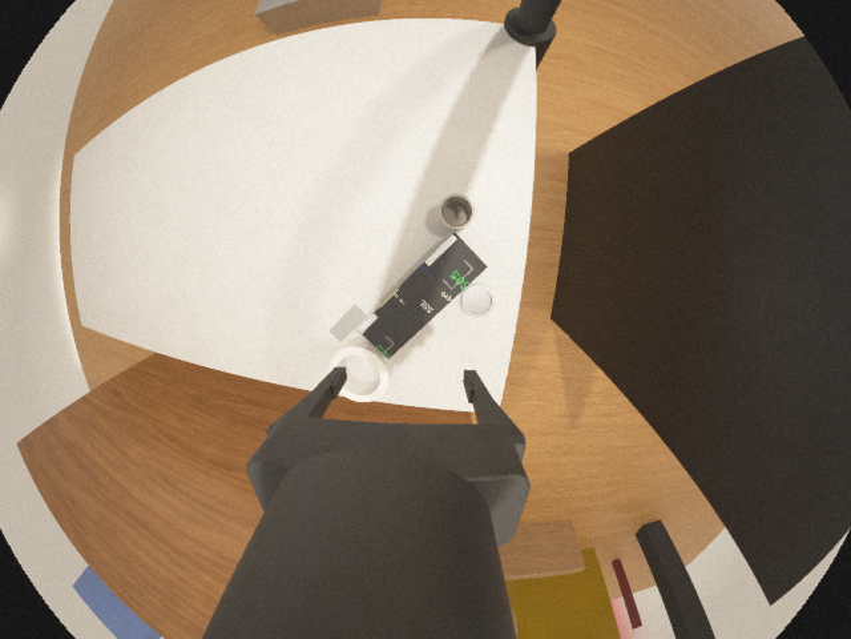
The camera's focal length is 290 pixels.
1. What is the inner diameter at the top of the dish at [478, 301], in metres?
0.042 m.
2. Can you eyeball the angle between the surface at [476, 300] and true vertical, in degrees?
89 degrees.
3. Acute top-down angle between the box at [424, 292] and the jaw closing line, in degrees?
46 degrees.
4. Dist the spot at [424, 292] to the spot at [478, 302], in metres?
0.103 m.
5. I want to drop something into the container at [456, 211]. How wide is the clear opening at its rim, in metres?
0.041 m.
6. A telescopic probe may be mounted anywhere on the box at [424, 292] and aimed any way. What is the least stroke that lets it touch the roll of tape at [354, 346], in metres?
0.017 m.
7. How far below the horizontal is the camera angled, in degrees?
72 degrees.
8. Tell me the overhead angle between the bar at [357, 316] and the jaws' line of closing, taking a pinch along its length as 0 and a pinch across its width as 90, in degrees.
44 degrees.
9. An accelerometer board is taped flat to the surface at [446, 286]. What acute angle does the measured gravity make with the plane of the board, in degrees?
90 degrees.
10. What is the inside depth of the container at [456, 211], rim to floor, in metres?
0.050 m.
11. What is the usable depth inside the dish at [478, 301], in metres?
0.010 m.
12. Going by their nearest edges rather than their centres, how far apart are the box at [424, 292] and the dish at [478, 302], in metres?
0.012 m.
